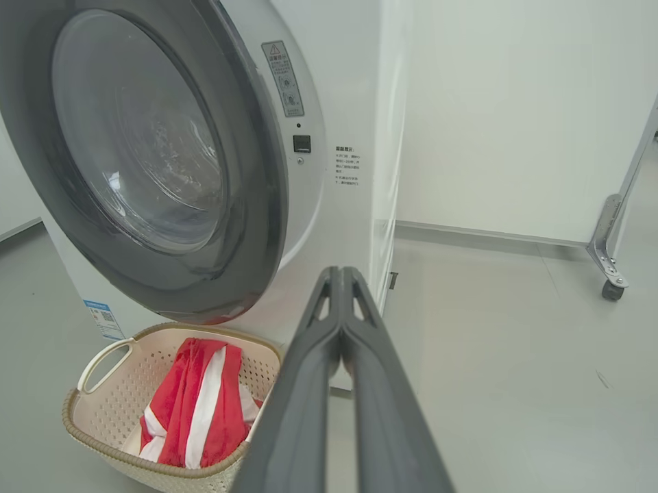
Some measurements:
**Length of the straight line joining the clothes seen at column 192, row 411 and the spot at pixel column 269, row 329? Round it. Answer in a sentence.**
The actual distance between the clothes seen at column 192, row 411 and the spot at pixel column 269, row 329 is close to 7 inches.

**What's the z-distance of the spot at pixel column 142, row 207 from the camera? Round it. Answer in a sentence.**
Along the camera's viewing axis, the spot at pixel column 142, row 207 is 21 inches out.

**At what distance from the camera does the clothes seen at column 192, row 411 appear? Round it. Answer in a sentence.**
Along the camera's viewing axis, the clothes seen at column 192, row 411 is 18 inches out.

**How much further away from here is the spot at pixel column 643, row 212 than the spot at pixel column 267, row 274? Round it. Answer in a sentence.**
The camera's distance to the spot at pixel column 643, row 212 is greater than its distance to the spot at pixel column 267, row 274 by 36 inches.

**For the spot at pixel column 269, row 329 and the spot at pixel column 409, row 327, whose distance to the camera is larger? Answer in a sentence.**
Measured from the camera, the farther of the spot at pixel column 269, row 329 and the spot at pixel column 409, row 327 is the spot at pixel column 409, row 327.

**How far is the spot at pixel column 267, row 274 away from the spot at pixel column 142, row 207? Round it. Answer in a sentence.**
From the spot at pixel column 267, row 274 to the spot at pixel column 142, row 207 it is 10 inches.

